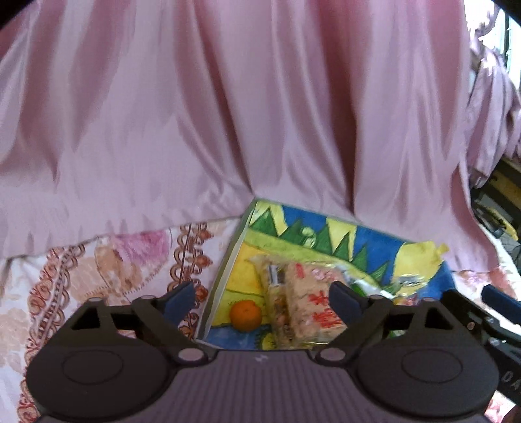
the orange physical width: 3 centimeters
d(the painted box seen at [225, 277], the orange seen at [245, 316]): 6 centimeters
